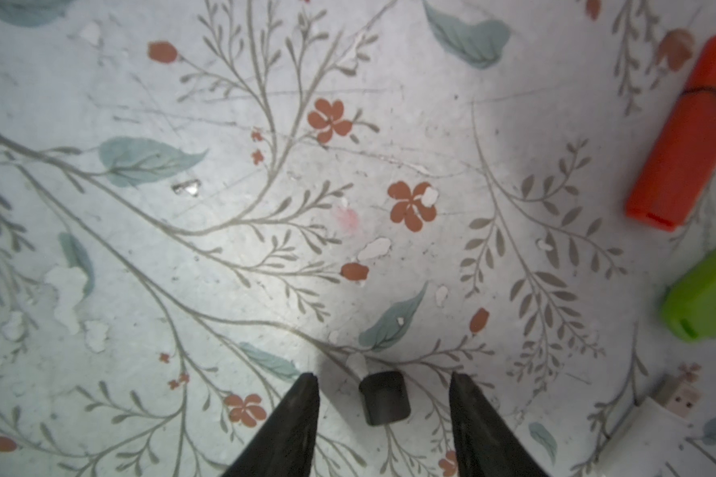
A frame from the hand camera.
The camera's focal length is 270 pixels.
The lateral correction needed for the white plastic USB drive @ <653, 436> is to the right.
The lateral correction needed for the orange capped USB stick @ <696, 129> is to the right.
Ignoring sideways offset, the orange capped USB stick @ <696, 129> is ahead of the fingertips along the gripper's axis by 2.7 centimeters.
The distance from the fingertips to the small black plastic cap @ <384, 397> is 0.4 centimeters.
